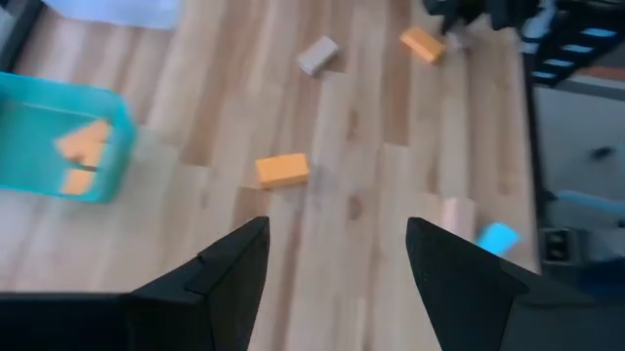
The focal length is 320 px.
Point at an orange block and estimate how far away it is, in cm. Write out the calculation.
Location: (283, 171)
Endpoints: (257, 175), (308, 165)
Apparent size = sqrt((308 - 257)^2 + (175 - 165)^2) = 52 px
True size ≈ 6.4 cm
Depth = focal length * true size / apparent size = 320 * 6.4 / 52 = 39.4 cm
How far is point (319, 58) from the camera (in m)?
0.46
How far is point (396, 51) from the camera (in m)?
0.49
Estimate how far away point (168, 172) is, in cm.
40.2
